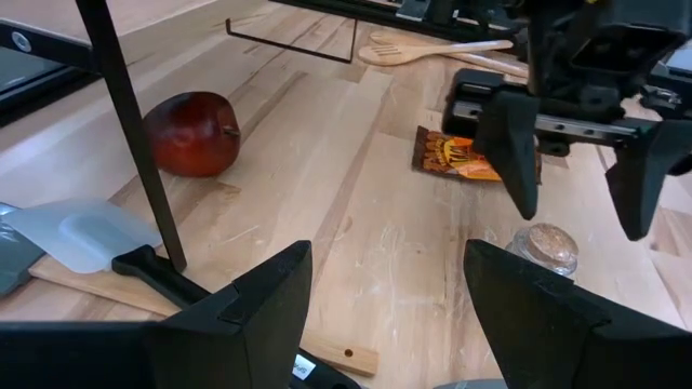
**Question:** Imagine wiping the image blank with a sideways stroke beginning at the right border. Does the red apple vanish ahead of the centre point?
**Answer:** No

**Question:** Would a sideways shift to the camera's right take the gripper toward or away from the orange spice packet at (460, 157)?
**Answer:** Toward

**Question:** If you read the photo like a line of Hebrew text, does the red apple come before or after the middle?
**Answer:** After

